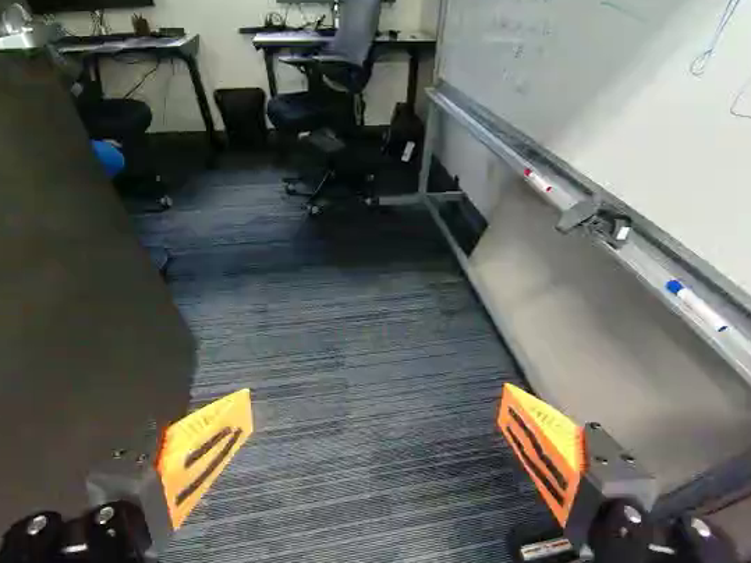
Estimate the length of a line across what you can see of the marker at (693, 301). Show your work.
Real size: about 11.6 cm
Opposite edges: (670, 281), (725, 330)
Size in pixels = sqrt((725 - 670)^2 + (330 - 281)^2) = 74 px
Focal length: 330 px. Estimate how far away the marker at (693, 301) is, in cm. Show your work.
Distance = focal length * real size / size in pixels = 330 * 11.6 / 74 = 51.7 cm
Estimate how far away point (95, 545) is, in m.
0.094
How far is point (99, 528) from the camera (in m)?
0.097
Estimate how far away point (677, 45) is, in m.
0.563
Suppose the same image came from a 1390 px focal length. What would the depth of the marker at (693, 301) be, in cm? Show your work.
Distance = focal length * real size / size in pixels = 1390 * 11.6 / 74 = 217.9 cm
